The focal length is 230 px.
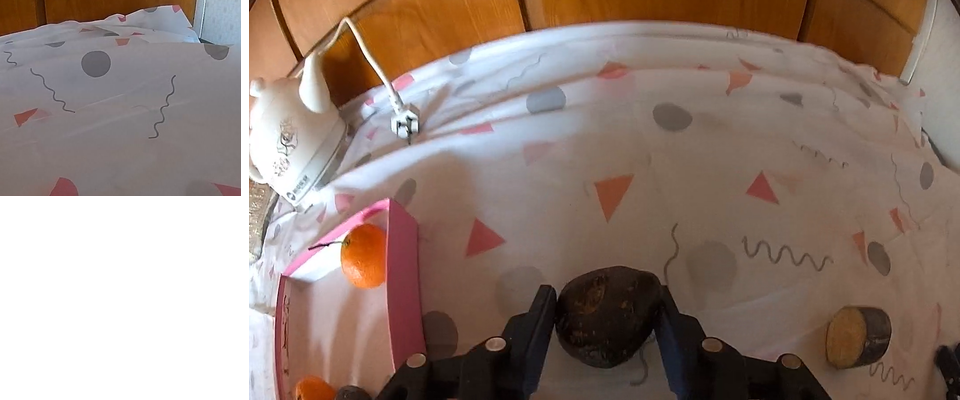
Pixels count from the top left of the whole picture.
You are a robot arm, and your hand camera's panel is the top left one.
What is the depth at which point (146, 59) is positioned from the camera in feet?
0.809

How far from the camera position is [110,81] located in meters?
0.242

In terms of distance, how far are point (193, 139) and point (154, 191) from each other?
0.067m

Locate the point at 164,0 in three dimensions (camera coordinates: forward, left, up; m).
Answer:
(0.531, -0.110, 0.252)

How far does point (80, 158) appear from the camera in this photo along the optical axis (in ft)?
0.529

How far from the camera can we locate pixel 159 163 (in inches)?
6.28

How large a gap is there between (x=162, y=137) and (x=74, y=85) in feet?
0.370

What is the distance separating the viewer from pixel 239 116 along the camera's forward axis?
218mm

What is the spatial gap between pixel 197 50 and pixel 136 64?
0.071 metres

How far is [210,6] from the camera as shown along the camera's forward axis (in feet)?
1.761

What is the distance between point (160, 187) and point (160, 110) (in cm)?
8.9

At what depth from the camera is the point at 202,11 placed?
564mm

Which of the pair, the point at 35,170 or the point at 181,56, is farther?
the point at 181,56

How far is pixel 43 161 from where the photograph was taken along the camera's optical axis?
0.515ft

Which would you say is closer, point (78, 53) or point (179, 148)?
point (179, 148)

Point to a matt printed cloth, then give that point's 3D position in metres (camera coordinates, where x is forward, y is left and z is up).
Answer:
(128, 135), at (0.185, -0.006, -0.031)

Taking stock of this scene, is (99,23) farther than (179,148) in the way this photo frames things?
Yes

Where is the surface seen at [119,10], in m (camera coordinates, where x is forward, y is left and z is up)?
(0.501, -0.001, 0.205)
